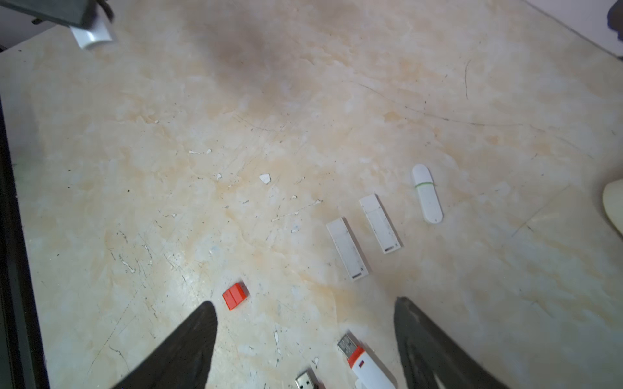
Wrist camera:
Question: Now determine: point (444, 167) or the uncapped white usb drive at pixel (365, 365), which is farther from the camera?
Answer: Point (444, 167) is deeper.

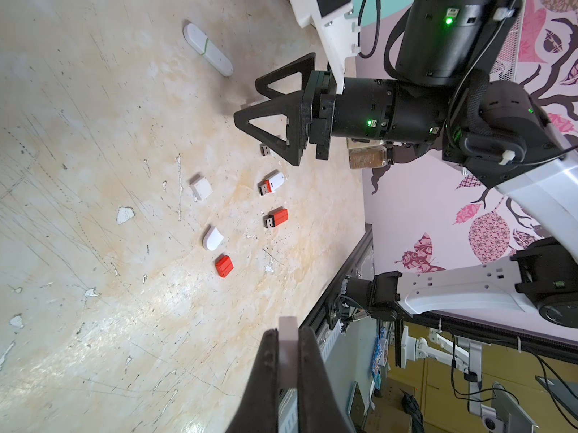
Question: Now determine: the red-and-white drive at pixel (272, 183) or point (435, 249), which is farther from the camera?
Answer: Point (435, 249) is deeper.

